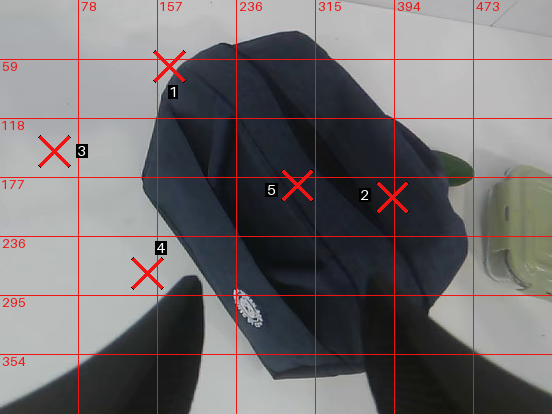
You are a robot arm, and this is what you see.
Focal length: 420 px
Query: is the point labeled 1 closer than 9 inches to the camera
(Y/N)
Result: N
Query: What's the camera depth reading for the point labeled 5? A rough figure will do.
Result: 9 inches
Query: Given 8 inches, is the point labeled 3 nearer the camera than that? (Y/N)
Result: N
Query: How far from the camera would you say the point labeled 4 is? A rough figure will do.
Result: 15 inches
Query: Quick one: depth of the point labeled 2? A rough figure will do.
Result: 10 inches
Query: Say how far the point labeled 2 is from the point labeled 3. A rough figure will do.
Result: 12 inches
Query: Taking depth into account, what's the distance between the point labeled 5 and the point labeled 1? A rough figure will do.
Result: 11 inches
